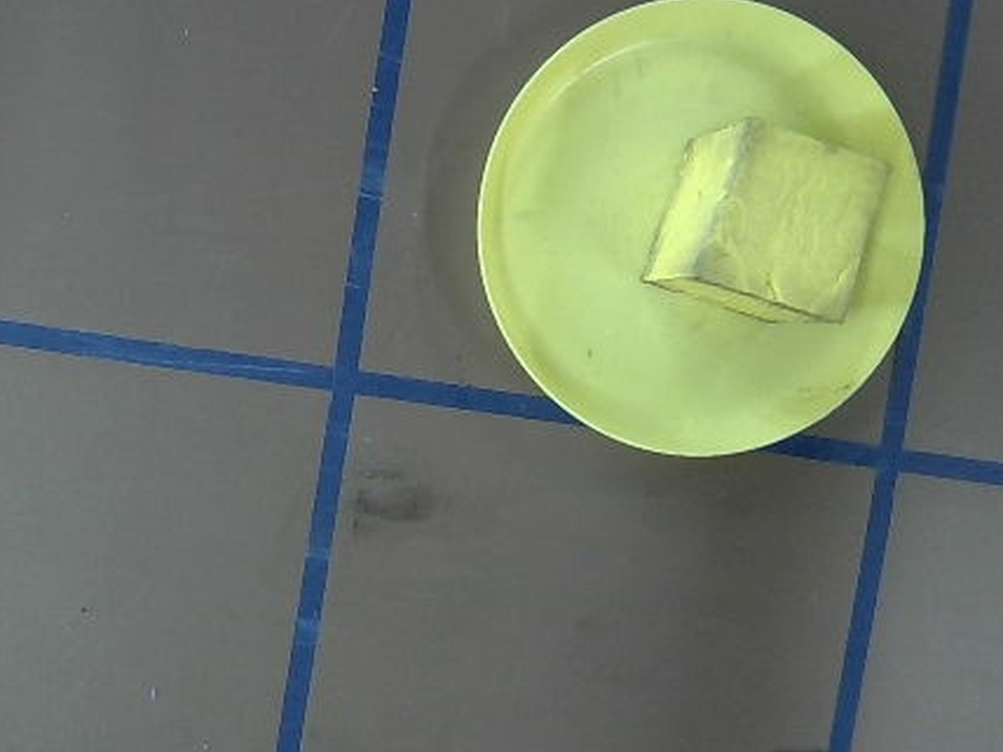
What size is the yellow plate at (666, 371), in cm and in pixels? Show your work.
True span: about 18.4 cm
Edge pixels: (540, 385), (860, 66)
Span in pixels = sqrt((860 - 540)^2 + (385 - 66)^2) = 452 px
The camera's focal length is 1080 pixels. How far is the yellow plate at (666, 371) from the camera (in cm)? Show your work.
Depth = focal length * true span / span in pixels = 1080 * 18.4 / 452 = 44.0 cm
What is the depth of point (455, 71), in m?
0.449
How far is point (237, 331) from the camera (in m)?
0.448
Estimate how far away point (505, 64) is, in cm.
45.0
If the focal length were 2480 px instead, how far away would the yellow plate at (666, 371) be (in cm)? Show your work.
Depth = focal length * true span / span in pixels = 2480 * 18.4 / 452 = 101.0 cm
